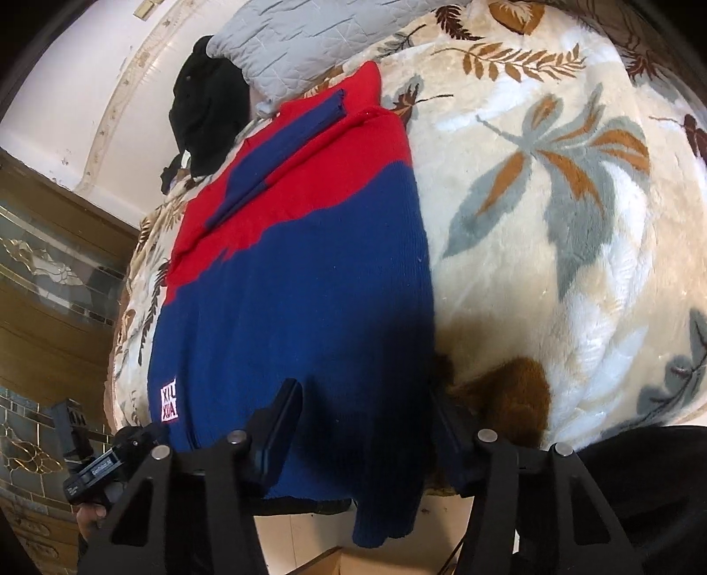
the depth at the spot at x=414, y=326 in cm? 11.8 cm
What's the camera's distance to the spot at x=421, y=527 in cm? 41.1 cm
Find the depth of the spot at x=468, y=260. Use cm. 11.8 cm
How far away from the viewer does the spot at x=150, y=159 sit in cm? 80.1 cm
Judging from the image, how far is the spot at x=260, y=368 from the spot at x=306, y=150 in cm? 21.9 cm
